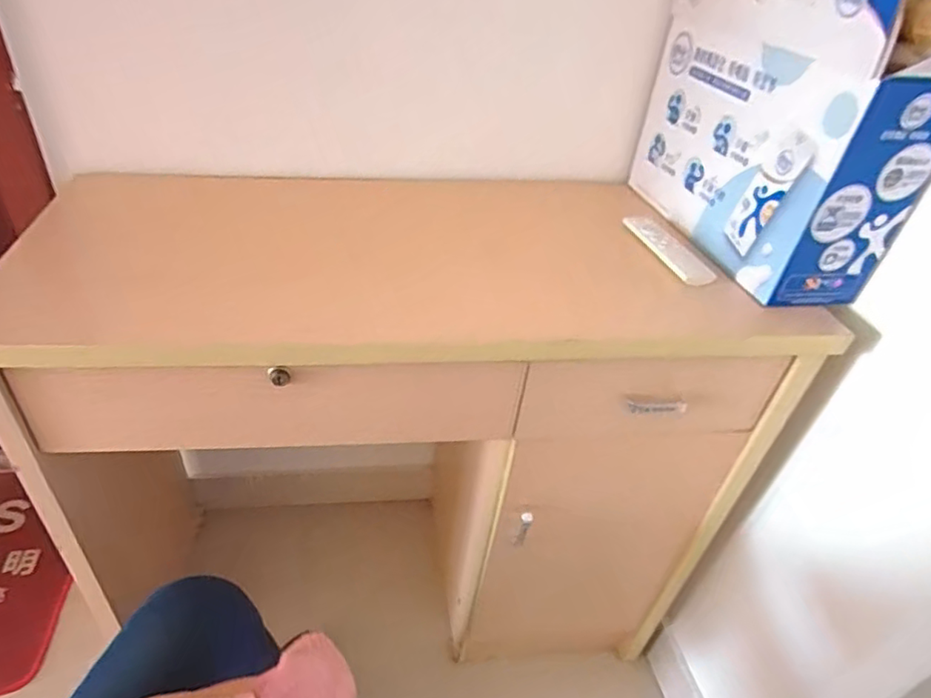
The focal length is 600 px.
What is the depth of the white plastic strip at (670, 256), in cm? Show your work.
Edge pixels: (629, 216), (708, 285)
True span ≈ 12.0 cm
Span in the image = √((708 − 629)² + (285 − 216)²) = 105 px
Depth = focal length × true span ÷ span in the image = 600 × 12.0 ÷ 105 = 68.6 cm
